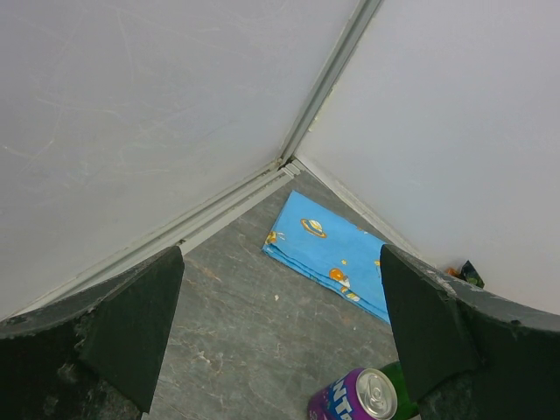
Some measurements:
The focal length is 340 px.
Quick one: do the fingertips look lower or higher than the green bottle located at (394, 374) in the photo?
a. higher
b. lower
a. higher
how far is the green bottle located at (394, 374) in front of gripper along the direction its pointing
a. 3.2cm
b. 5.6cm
a. 3.2cm
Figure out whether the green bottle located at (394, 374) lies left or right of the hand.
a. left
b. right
b. right
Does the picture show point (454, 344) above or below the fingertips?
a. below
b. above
a. below
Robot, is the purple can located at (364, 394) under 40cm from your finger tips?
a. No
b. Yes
b. Yes
